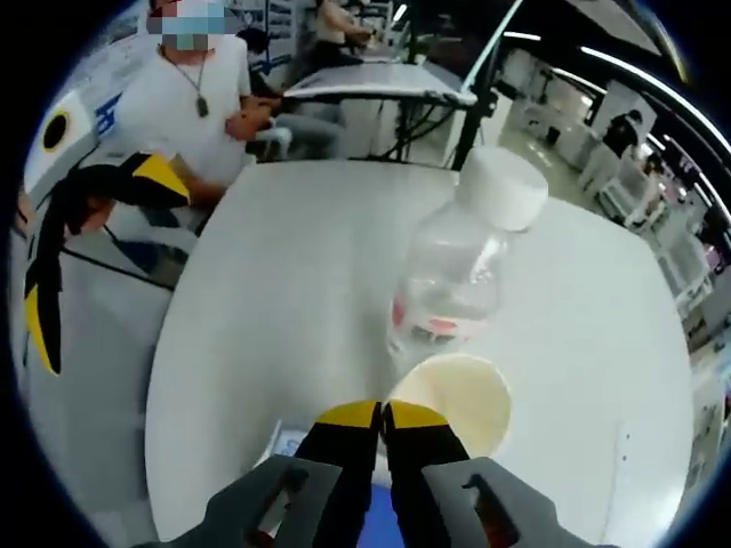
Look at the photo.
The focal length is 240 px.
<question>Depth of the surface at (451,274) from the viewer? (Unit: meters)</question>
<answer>0.095 meters.</answer>
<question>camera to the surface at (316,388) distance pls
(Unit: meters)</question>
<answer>0.186 meters.</answer>
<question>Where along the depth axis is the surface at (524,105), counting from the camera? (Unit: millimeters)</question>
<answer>2599 millimeters.</answer>
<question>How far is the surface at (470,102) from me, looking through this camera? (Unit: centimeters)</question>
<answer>24.1 centimeters.</answer>
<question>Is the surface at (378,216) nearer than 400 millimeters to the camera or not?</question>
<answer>Yes.</answer>
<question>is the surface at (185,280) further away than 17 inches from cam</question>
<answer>No.</answer>
